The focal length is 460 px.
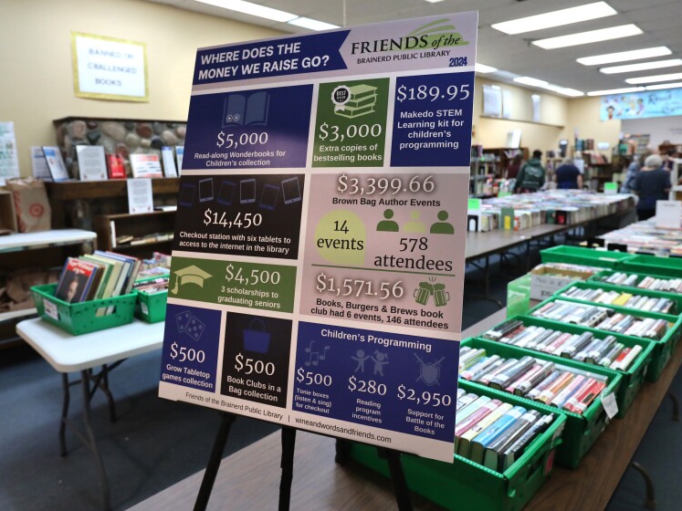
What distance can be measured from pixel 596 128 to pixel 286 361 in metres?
15.3

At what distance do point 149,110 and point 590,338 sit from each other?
16.3 ft

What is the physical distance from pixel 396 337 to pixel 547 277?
78.6 inches

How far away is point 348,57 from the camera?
1.06 meters

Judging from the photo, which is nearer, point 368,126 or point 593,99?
point 368,126

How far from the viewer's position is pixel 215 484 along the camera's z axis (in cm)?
130

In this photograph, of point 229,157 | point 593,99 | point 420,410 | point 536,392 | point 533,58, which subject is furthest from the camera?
point 593,99

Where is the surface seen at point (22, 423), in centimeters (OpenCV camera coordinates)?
(-195, 103, 283)

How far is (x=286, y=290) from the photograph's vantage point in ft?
3.51

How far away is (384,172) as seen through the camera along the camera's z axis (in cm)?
100

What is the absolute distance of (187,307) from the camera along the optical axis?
1162mm

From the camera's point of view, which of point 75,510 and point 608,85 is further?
point 608,85

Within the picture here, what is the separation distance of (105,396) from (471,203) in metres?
4.13

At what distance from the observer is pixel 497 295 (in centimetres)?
549

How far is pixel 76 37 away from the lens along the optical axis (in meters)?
4.49

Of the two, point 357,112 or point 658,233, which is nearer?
point 357,112

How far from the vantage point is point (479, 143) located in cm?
1010

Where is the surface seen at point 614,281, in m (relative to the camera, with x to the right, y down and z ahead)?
(1.58, 0.15, 2.68)

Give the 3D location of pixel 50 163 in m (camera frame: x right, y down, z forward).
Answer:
(-2.69, -0.85, 4.30)

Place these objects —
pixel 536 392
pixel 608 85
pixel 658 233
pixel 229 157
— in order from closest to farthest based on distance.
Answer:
1. pixel 229 157
2. pixel 536 392
3. pixel 658 233
4. pixel 608 85

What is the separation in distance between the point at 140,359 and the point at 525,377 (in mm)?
3210

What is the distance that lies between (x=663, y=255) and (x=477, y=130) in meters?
7.16

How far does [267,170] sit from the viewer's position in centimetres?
111
